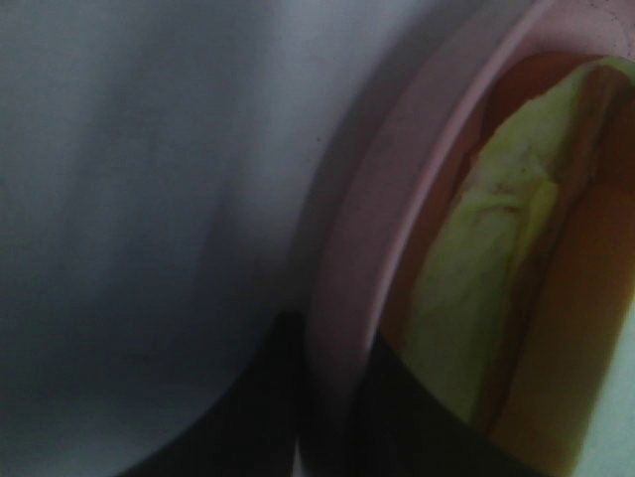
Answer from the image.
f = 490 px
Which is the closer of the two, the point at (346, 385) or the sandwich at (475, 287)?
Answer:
Closer: the point at (346, 385)
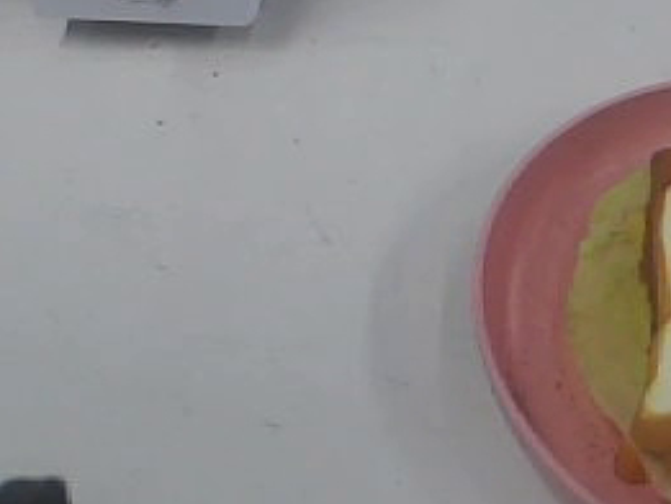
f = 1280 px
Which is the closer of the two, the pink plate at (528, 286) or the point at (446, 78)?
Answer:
Closer: the pink plate at (528, 286)
